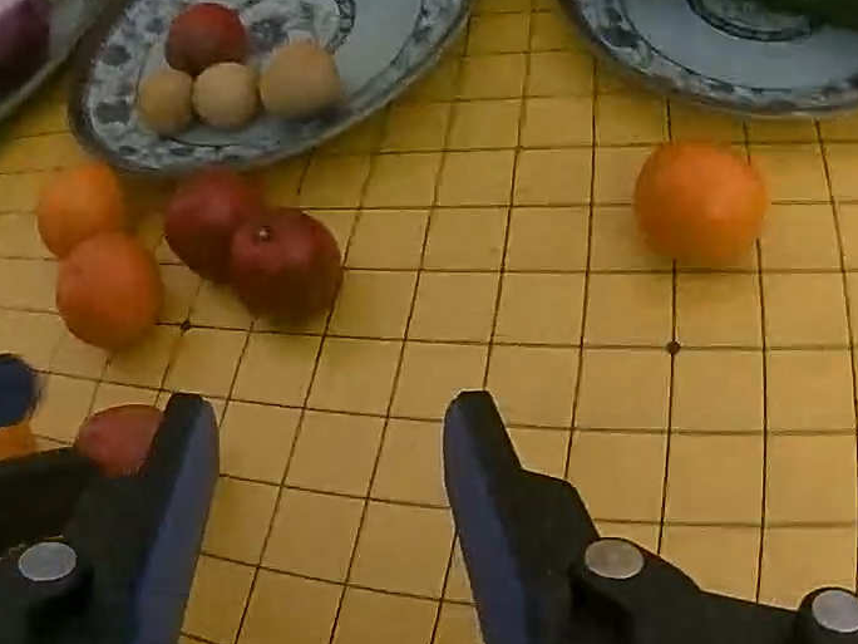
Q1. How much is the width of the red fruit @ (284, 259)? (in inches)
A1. Around 1.1 inches.

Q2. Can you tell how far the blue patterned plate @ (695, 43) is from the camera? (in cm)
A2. Around 22.6 centimetres.

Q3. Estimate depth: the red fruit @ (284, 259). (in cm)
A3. Around 19.8 centimetres.

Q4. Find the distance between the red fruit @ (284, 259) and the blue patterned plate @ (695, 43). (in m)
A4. Around 0.149 metres.

